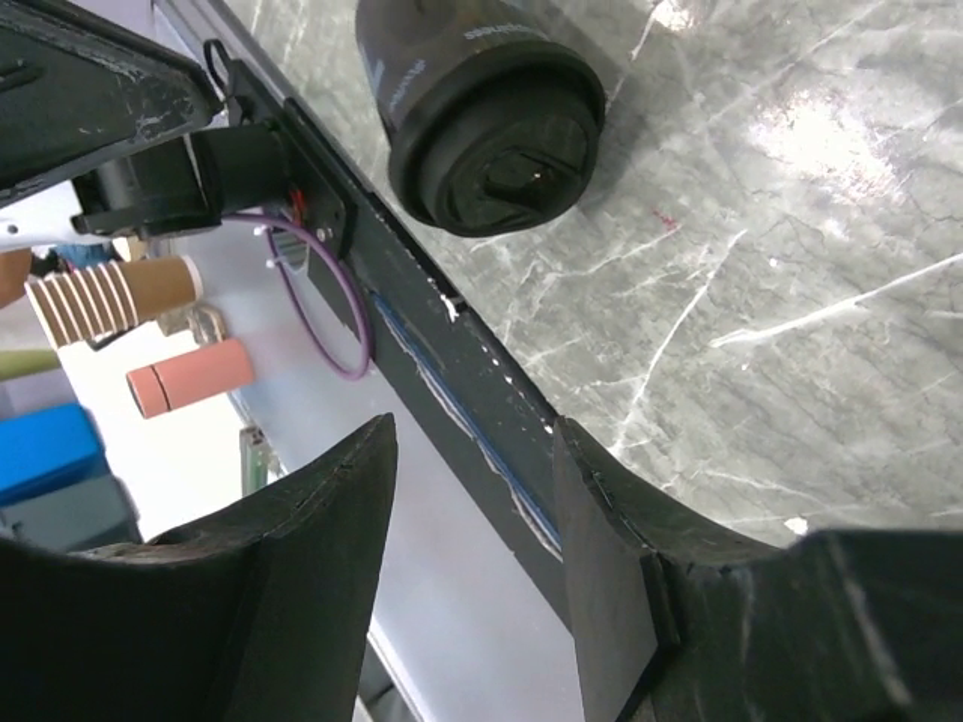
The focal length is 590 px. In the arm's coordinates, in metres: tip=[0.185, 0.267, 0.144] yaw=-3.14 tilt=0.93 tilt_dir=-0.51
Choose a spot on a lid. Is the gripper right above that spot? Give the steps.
Lid: at (509, 161)
Spot straight below the gripper: (747, 303)
Gap right in the image ≈ -0.072 m
Gap up in the image ≈ 0.049 m
Image right, in the arm's axes = (cos(yaw), sin(yaw)) = (cos(-3.14), sin(-3.14)) = (-1.000, -0.002)
Image up, in the arm's axes = (-sin(yaw), cos(yaw)) = (0.002, -1.000)
Move = gap right * image right + gap up * image up = -0.072 * (-1.000, -0.002) + 0.049 * (0.002, -1.000) = (0.072, -0.049) m
New position = tip + move = (0.185, 0.267) + (0.072, -0.049) = (0.257, 0.218) m
Distance to move = sqrt(0.072^2 + (-0.049)^2) = 0.087 m
Lined up (within 0.02 m)? 0.087 >= 0.02, so no
